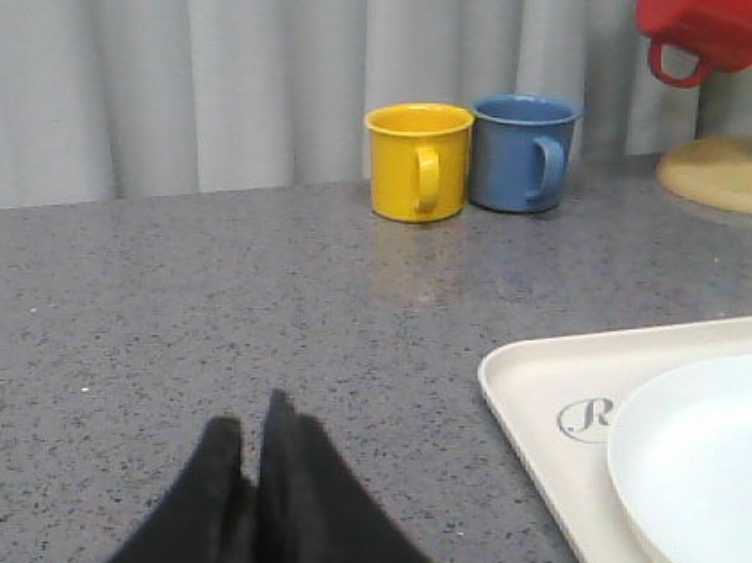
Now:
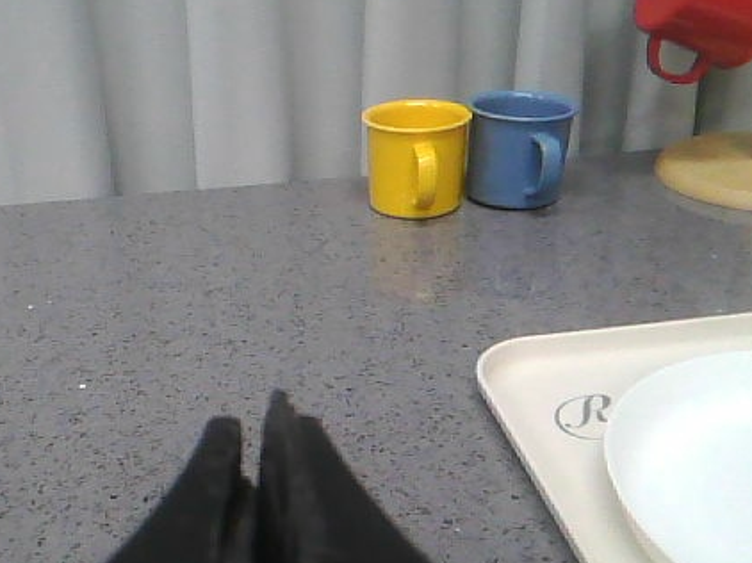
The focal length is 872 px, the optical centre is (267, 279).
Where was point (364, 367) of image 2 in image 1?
[366, 371]
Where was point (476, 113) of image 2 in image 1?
[478, 116]
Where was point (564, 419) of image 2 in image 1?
[566, 423]
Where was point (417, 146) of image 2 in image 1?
[420, 150]
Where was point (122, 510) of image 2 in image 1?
[125, 513]
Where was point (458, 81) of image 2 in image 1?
[460, 84]
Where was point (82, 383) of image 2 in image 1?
[85, 387]
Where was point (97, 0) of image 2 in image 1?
[100, 4]
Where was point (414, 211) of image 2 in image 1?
[416, 214]
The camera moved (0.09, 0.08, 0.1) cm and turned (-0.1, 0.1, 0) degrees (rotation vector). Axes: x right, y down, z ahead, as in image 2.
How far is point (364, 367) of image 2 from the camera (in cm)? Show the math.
In image 1: (366, 371)
Lens distortion: small
Corrected for the turn = (366, 371) rotated by (0.1, -0.1, 0) degrees = (364, 369)
Parallax in y = 369 - 367 = 2 px, too small to triangulate
Depth ~ 45.6 cm
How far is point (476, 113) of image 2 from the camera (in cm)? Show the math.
In image 1: (478, 116)
Lens distortion: small
Corrected for the turn = (478, 116) rotated by (0.1, -0.1, 0) degrees = (476, 114)
Parallax in y = 114 - 113 = 1 px, too small to triangulate
Depth ~ 62.7 cm
